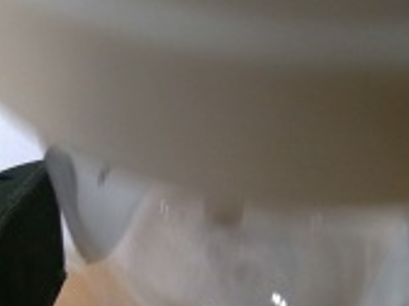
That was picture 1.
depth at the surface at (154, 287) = 4.8 inches.
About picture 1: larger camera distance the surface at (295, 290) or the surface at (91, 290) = The surface at (91, 290).
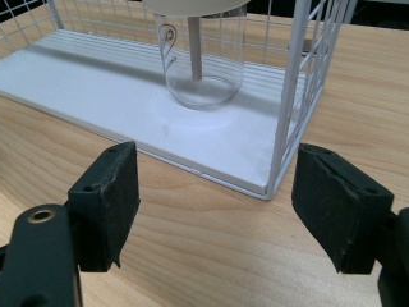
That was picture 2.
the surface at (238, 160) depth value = 8.2 inches.
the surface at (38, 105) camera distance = 11.1 inches.
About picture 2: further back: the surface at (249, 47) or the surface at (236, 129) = The surface at (249, 47).
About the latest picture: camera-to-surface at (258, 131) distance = 9.0 inches.
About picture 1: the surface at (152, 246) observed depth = 5.0 inches.
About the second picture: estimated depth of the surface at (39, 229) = 2.4 inches.
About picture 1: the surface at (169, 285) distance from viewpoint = 4.8 inches.
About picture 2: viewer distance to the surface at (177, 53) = 8.5 inches.
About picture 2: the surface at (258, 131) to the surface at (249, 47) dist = 6.9 inches.
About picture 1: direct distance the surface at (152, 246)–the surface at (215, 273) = 0.7 inches.
